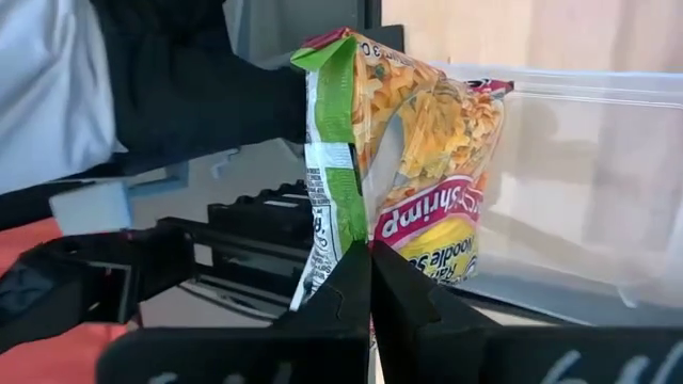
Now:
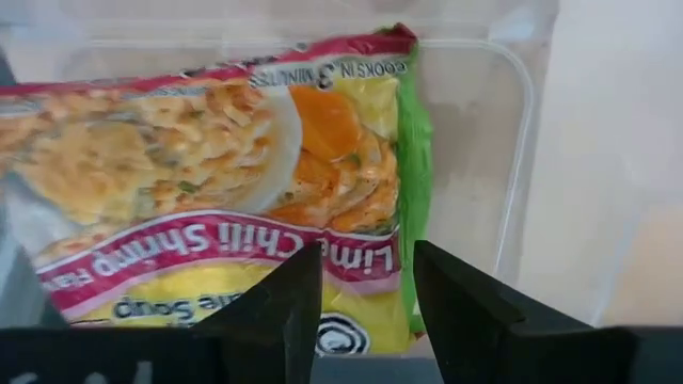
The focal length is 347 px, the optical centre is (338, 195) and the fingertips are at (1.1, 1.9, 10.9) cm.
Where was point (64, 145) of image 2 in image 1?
[430, 100]
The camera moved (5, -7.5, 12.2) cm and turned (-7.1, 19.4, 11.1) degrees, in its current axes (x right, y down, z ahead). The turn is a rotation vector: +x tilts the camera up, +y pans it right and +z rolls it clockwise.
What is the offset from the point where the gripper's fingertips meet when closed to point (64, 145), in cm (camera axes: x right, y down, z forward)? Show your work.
In image 1: (430, 100)
Lens distortion: small
Without the rotation = (430, 100) rotated by (7.1, -19.4, -11.1) degrees = (288, 49)
Parallax in x = 288 - 64 = 224 px
Pixels from centre = 288 - 338 = -50 px
Depth = (focal length * move right - pixels from centre * move ahead) / parallax = (347 * 5 - (-50) * 12.2) / 224 = (1735 - (-610)) / 224 = 2345 / 224 = 10.5 cm
Right of the camera = (x - centre x) * depth / focal length = (64 - 338) * 10.5 / 347 = -8.3 cm
Down from the camera = (y - centre y) * depth / focal length = (145 - 195) * 10.5 / 347 = -1.5 cm
From the fingertips = (right, down, depth) - fingertips = (-8.3, -1.5, 10.5) - (1.1, 1.9, 10.9) = (-9.4, -3.4, -0.4) cm
Would the fingertips close on that exact spot? no
